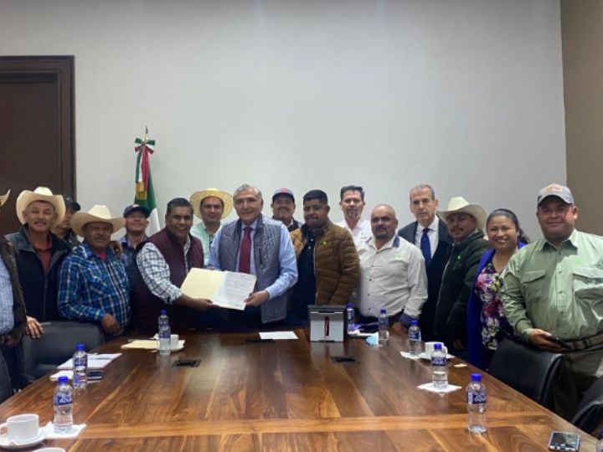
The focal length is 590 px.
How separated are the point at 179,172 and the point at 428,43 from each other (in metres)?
2.55

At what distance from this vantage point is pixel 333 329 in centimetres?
321

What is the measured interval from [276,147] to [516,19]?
2.46 metres

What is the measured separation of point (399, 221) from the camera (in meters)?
5.37

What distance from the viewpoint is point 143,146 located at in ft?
16.6

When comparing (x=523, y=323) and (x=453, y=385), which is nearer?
(x=453, y=385)

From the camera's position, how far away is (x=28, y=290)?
358 cm

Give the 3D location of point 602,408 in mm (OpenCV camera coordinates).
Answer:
(958, 583, 1900)

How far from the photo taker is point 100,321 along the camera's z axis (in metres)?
3.37

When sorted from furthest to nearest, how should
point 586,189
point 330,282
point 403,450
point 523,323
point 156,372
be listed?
point 586,189 > point 330,282 > point 523,323 > point 156,372 > point 403,450

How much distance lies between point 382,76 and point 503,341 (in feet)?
10.6

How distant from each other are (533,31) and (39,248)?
4538 millimetres

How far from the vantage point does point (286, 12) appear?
531 centimetres

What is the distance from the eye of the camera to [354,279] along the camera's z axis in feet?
12.9

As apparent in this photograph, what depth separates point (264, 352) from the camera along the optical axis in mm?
2898

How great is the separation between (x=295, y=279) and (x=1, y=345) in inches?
69.0

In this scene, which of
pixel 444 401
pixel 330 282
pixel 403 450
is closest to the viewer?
pixel 403 450

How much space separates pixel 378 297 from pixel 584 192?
2.22m

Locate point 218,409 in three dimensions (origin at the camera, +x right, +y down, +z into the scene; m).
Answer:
(-0.28, 0.62, 1.95)

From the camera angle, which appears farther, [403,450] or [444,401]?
[444,401]

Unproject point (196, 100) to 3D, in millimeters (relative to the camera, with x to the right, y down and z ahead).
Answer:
(-955, -1136, 5278)

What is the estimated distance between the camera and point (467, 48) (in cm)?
537

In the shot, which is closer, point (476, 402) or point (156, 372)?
point (476, 402)
